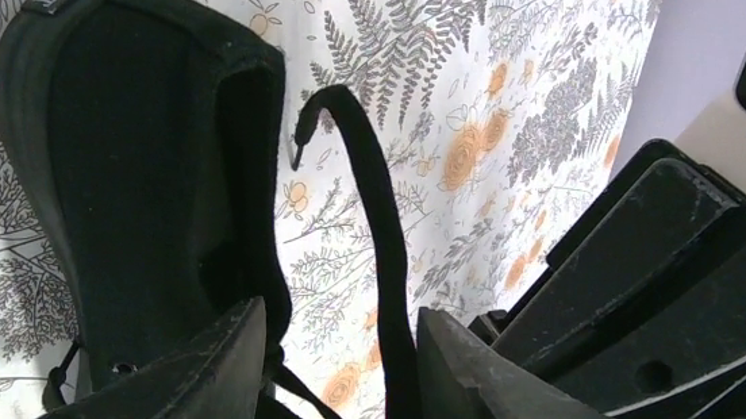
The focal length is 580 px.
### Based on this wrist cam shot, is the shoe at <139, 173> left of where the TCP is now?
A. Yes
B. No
A

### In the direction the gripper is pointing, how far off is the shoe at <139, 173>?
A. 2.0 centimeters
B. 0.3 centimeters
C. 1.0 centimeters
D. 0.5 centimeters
A

